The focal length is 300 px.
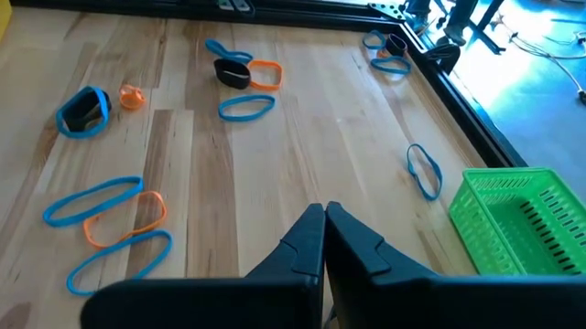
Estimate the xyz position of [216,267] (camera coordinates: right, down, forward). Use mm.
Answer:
(-68, 86, 246)

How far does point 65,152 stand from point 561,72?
135.19 inches

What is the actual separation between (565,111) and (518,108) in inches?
15.86

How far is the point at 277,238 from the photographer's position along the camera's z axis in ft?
0.893

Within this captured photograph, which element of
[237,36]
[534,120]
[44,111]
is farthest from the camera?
[534,120]

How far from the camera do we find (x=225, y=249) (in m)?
0.257

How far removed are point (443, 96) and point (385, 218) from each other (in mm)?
257

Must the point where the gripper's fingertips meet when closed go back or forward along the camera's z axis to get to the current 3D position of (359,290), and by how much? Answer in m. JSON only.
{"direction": "back", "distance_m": 0.045}

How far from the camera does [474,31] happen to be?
275.0cm

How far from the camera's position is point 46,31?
405 millimetres

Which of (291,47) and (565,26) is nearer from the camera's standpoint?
(291,47)

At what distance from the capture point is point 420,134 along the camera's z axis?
0.396 meters

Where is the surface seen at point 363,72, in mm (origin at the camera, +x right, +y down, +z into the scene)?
(101, -145, 467)

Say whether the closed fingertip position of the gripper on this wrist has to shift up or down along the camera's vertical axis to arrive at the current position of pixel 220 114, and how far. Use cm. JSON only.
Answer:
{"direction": "up", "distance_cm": 7.8}

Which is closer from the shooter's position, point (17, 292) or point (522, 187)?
point (17, 292)

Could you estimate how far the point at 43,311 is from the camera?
20.7cm

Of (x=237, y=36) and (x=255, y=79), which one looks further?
(x=237, y=36)

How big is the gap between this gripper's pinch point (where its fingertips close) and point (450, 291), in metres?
0.075

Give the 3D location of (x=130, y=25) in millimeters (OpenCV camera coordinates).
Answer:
(-257, -212, 448)

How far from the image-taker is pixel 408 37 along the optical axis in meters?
0.535

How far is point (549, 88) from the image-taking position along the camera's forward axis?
7.617 ft

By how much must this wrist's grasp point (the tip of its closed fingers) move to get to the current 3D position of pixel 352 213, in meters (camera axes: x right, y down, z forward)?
(0.043, 0.032, 0.193)

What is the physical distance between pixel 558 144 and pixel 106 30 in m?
2.413

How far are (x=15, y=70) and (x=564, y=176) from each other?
7.519ft

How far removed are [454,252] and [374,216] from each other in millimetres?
85

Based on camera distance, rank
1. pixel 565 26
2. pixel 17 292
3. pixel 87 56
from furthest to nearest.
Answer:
pixel 565 26
pixel 87 56
pixel 17 292

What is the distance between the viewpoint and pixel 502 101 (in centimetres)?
208.3
